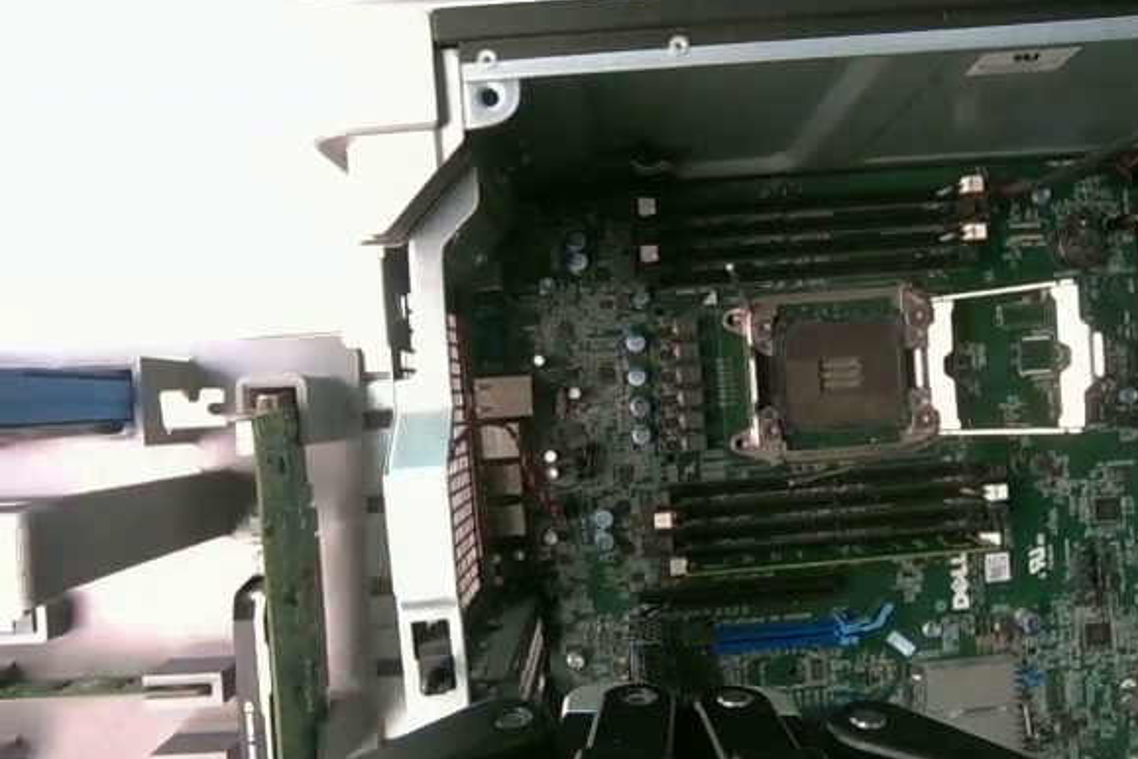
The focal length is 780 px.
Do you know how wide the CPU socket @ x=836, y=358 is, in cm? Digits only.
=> 8.1
